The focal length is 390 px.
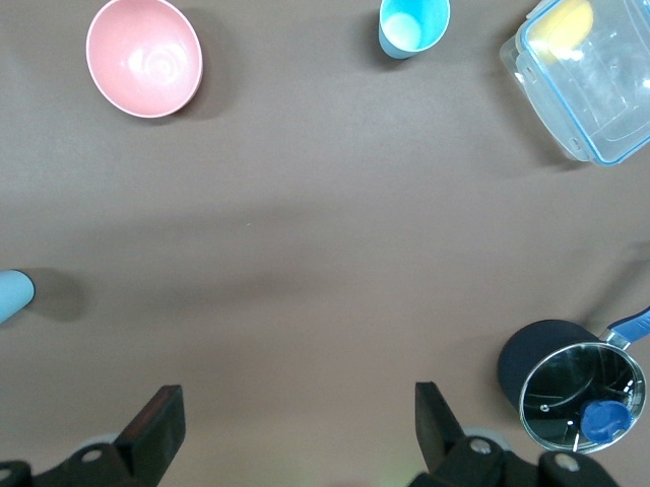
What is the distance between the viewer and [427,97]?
51.8 centimetres

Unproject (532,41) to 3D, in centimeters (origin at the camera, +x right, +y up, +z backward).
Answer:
(23.3, 23.2, -44.2)

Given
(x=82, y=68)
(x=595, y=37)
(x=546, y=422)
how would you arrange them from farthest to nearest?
(x=546, y=422) → (x=82, y=68) → (x=595, y=37)

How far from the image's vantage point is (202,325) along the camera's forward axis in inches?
23.27

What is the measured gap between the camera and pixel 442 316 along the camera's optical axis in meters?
0.59

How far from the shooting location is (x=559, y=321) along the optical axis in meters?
0.58

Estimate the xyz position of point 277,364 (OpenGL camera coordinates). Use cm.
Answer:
(-7.7, -18.5, -60.6)

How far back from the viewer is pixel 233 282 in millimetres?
575

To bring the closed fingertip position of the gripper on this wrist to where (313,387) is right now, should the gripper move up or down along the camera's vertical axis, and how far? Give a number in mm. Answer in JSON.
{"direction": "down", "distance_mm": 163}

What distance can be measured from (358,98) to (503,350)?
0.43 metres

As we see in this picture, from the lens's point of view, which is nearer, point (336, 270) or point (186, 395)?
point (336, 270)

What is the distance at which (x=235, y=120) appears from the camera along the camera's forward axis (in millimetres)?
523

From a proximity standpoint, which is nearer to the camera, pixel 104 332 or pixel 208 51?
pixel 208 51

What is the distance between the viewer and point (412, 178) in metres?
0.54

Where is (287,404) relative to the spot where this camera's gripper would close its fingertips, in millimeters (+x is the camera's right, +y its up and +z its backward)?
(-52, -193, -458)

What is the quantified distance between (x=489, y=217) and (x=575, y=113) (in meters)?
0.16

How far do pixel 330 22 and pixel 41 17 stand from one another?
0.37m

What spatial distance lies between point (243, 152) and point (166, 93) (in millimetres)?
120

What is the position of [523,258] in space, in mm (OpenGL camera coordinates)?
(285, -19, -568)

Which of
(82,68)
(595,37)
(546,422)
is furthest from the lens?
(546,422)

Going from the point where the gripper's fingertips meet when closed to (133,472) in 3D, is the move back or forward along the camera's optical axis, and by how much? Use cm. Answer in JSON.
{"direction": "back", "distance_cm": 5.2}

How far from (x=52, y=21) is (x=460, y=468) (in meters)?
0.65

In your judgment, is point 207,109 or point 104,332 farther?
point 104,332

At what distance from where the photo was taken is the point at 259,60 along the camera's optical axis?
50.7cm

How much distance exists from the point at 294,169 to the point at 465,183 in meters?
0.24

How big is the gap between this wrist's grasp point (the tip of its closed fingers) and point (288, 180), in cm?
40.8

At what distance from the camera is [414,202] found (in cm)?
54.9
